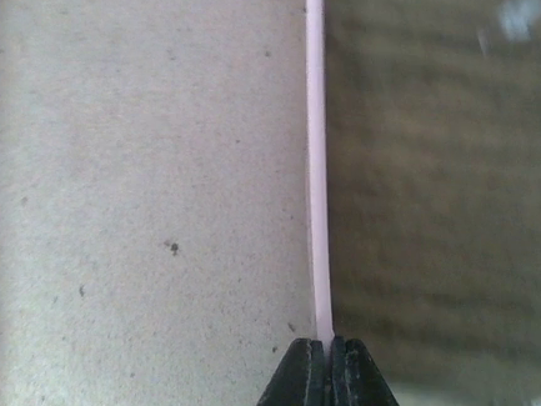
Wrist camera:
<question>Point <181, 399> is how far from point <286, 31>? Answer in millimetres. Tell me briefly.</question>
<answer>From point <286, 31> to point <181, 399> it is 83 millimetres.</answer>
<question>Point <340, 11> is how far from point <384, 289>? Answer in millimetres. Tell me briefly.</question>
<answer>From point <384, 289> to point <340, 11> it is 60 millimetres.</answer>
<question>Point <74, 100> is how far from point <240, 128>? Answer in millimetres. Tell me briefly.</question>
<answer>From point <240, 128> to point <74, 100> it is 40 millimetres.</answer>
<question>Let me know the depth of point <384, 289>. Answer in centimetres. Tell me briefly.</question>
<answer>The distance from the camera to point <384, 289> is 11 centimetres.</answer>
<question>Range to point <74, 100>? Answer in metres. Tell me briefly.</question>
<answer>Point <74, 100> is at a depth of 0.11 metres.</answer>
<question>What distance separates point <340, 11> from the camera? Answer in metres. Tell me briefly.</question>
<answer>Point <340, 11> is at a depth of 0.10 metres.</answer>
